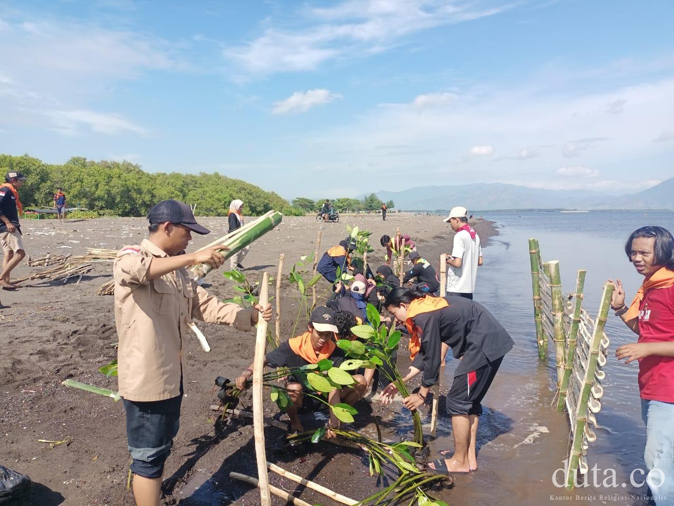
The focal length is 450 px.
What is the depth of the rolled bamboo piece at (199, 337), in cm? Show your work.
Opposite edges: (191, 322), (209, 352)
Actual size ~ 23.7 cm
Size in the image = sqrt((209 - 191)**2 + (352 - 322)**2) = 35 px
Depth = focal length * actual size / size in the image = 450 * 23.7 / 35 = 304.7 cm
